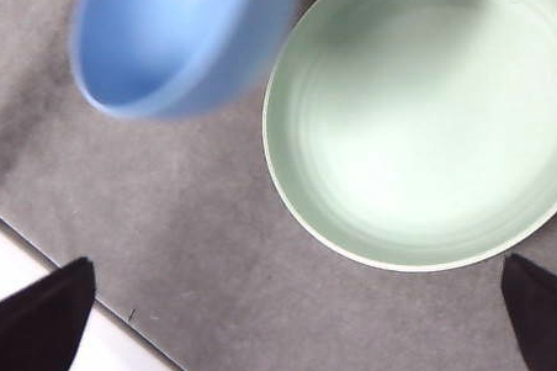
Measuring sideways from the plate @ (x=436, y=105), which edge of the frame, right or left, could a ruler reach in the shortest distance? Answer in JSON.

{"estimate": "right"}

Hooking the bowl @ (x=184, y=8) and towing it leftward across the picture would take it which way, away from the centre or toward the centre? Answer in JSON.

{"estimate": "away from the centre"}

